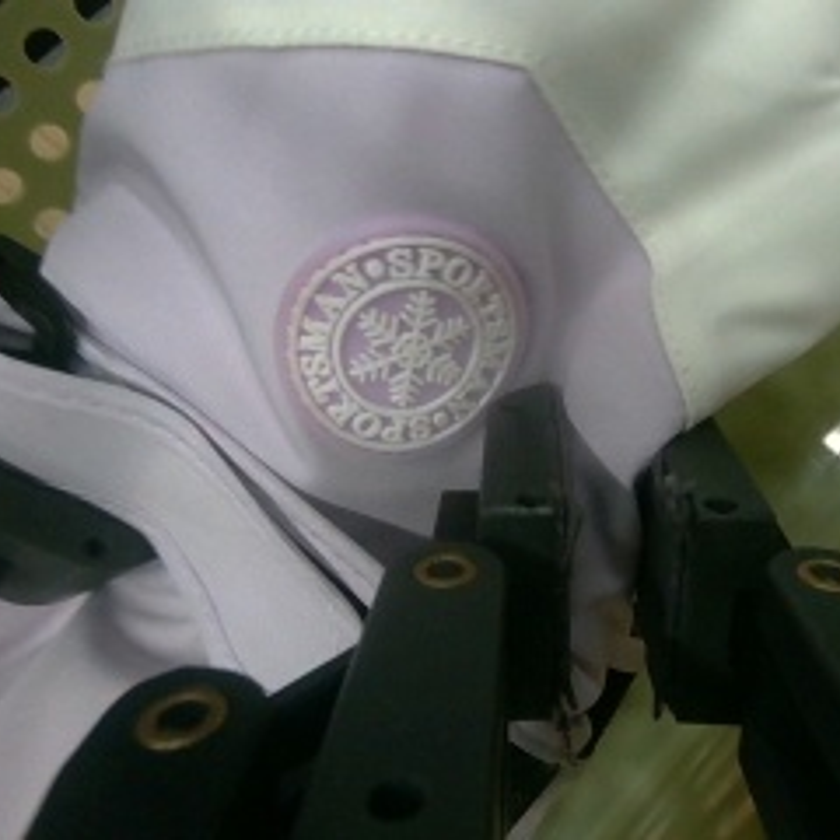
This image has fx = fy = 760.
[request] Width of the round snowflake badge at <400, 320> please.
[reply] 0.026 m
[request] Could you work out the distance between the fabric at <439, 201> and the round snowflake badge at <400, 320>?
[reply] 0.014 m
